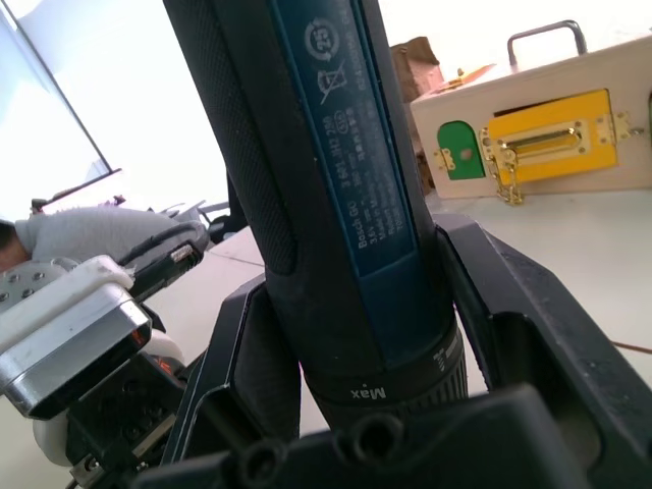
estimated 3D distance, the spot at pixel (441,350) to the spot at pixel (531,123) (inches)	14.4
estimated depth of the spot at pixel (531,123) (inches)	14.7
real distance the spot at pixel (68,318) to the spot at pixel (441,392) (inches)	3.6
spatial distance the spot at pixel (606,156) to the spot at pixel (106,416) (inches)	16.3
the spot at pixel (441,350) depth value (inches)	3.0
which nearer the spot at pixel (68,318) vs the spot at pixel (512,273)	spot at pixel (512,273)
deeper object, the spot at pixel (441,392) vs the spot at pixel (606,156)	spot at pixel (606,156)
